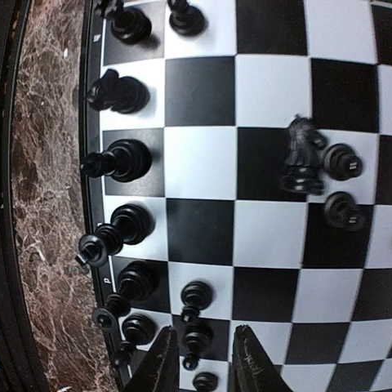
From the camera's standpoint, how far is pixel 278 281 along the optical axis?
124mm

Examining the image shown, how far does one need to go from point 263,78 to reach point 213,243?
76 mm

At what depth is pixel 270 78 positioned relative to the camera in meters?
0.108

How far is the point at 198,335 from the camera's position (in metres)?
0.134

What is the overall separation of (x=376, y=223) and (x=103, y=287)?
0.144m

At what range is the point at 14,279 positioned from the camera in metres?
0.185

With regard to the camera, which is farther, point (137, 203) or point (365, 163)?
point (137, 203)

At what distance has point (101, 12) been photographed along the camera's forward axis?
0.293ft

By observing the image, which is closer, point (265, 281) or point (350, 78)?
point (350, 78)

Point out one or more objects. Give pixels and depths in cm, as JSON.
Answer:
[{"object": "black knight", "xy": [302, 155], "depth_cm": 10.2}, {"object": "black pawn", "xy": [196, 336], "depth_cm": 13.4}]

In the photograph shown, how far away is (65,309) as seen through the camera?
0.178 m

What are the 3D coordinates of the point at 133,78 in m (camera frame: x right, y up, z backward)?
(-0.028, 0.052, -0.114)

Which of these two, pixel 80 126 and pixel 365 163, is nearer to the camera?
pixel 365 163

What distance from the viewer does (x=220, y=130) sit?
0.116 meters

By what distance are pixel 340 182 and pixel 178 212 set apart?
0.242ft

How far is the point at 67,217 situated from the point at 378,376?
0.722ft

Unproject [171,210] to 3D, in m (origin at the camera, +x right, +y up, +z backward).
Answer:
(-0.011, -0.007, -0.127)

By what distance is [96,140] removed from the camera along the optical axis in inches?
5.05
